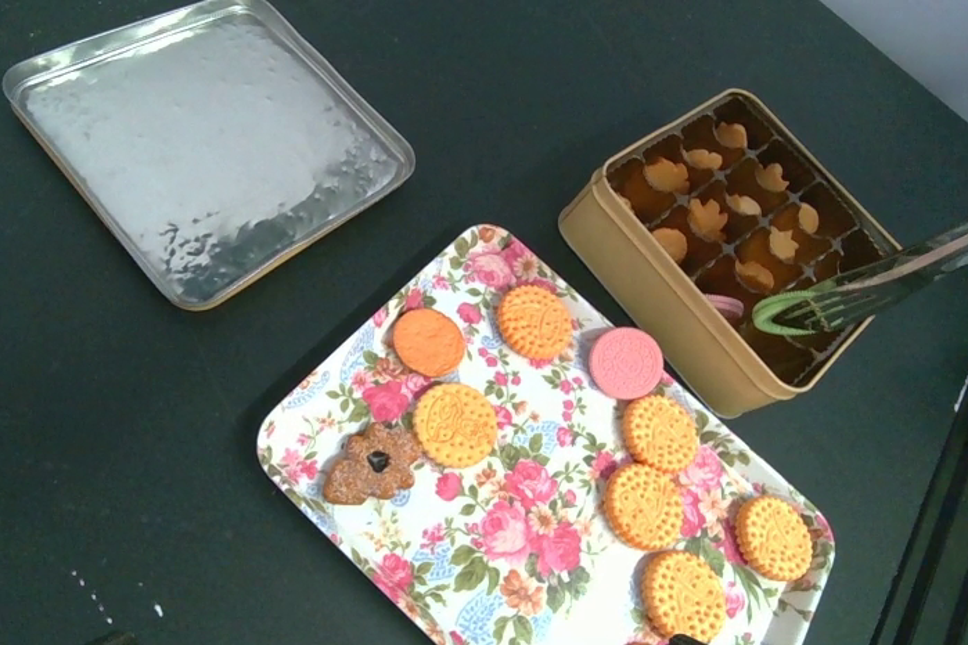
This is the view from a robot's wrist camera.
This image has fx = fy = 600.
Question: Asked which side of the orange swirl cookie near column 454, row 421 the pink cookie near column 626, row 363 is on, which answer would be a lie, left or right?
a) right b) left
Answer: b) left

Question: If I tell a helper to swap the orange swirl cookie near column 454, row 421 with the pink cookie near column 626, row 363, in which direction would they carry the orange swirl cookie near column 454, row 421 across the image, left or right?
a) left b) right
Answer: b) right

